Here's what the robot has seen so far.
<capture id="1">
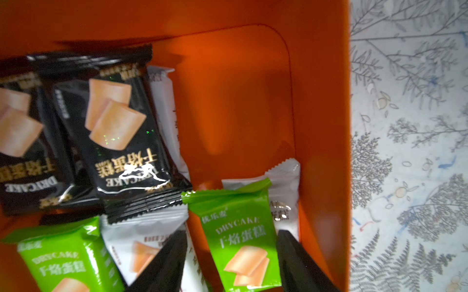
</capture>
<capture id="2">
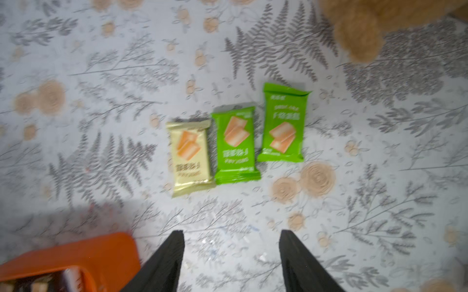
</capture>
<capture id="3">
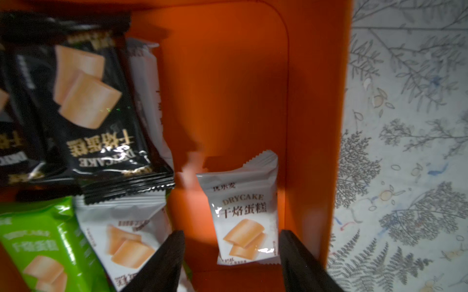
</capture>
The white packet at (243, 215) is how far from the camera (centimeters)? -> approx. 11 centimetres
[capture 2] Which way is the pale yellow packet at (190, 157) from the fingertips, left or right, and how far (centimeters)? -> 5 centimetres left
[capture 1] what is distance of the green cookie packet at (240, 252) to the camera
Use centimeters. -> approx. 10 centimetres
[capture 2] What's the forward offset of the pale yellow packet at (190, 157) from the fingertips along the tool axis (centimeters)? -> approx. 11 centimetres
